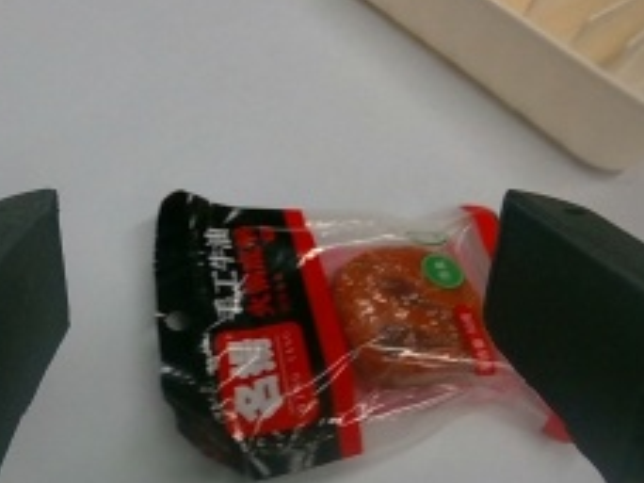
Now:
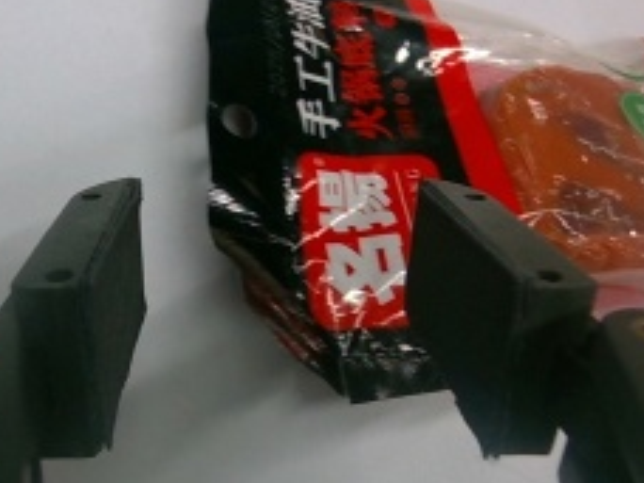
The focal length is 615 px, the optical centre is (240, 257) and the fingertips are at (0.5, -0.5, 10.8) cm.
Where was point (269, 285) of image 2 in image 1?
[199, 420]
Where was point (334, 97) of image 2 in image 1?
[238, 293]
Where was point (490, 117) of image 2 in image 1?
[334, 290]
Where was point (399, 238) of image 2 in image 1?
[277, 376]
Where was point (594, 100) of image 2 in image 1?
[404, 266]
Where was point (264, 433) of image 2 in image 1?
out of view
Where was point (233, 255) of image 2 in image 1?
[175, 406]
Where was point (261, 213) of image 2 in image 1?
[192, 375]
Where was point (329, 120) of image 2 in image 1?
[235, 308]
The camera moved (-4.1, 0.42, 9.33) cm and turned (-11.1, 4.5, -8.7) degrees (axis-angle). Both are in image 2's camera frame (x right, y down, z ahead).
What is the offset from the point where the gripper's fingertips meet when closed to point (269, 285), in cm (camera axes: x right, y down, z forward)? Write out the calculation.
In image 1: (199, 420)
Lens distortion: small
Without the rotation = (199, 420) rotated by (11.1, -4.5, 8.7) degrees = (137, 287)
Shift in x = 137 − 269 = -132 px
Pixels from centre = 137 − 240 = -103 px
Depth = (focal length × move right − pixels from centre × move ahead) / shift = (615 × (-4.1) − (-103) × 9.33) / (-132) = (-2521.5 − (-960.99)) / (-132) = -1560.51 / (-132) = 11.8 cm
Right of the camera = (x − centre x) × depth / focal length = (269 − 240) × 11.8 / 615 = 0.6 cm
Down from the camera = (y − centre y) × depth / focal length = (285 − 257) × 11.8 / 615 = 0.5 cm
Offset = (right, down, depth) − fingertips = (0.6, 0.5, 11.8) − (0.5, -0.5, 10.8) = (0.1, 1.0, 1.0) cm
Between the fingers? maybe
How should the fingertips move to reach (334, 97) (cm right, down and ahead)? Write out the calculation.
In image 1: (238, 293)
Lens distortion: small
Without the rotation = (238, 293) rotated by (11.1, -4.5, 8.7) degrees = (193, 169)
Shift in x = 193 − 334 = -141 px
Pixels from centre = 193 − 240 = -47 px
Depth = (focal length × move right − pixels from centre × move ahead) / shift = (615 × (-4.1) − (-47) × 9.33) / (-141) = (-2521.5 − (-438.51)) / (-141) = -2082.99 / (-141) = 14.8 cm
Right of the camera = (x − centre x) × depth / focal length = (334 − 240) × 14.8 / 615 = 2.3 cm
Down from the camera = (y − centre y) × depth / focal length = (97 − 257) × 14.8 / 615 = -3.9 cm
Offset = (right, down, depth) − fingertips = (2.3, -3.9, 14.8) − (0.5, -0.5, 10.8) = (1.8, -3.4, 4.0) cm
Between the fingers? no
